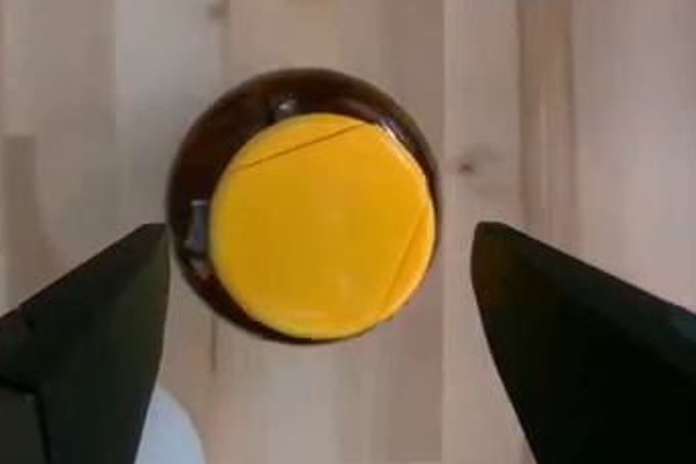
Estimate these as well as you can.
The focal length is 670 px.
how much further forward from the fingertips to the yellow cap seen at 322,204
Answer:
2.7 centimeters in the pointing direction.
